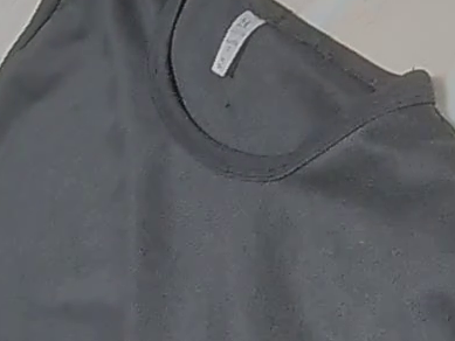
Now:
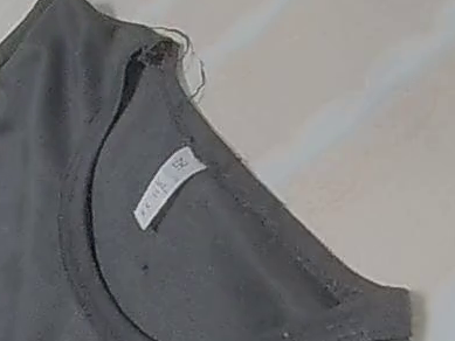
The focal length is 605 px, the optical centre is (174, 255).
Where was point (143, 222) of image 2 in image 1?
[220, 72]
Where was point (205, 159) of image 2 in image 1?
[263, 16]
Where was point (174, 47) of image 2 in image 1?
out of view
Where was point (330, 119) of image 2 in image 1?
out of view
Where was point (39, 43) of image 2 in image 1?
out of view
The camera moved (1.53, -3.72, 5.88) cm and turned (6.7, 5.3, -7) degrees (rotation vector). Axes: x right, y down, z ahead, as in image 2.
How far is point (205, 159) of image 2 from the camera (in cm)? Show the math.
Same point in image 1: (263, 16)
Lens distortion: too large to triangulate
Estimated depth ≈ 21.1 cm
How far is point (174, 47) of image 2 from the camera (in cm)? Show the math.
Same point in image 1: out of view, so can't triangulate
Estimated depth ≈ 26.2 cm
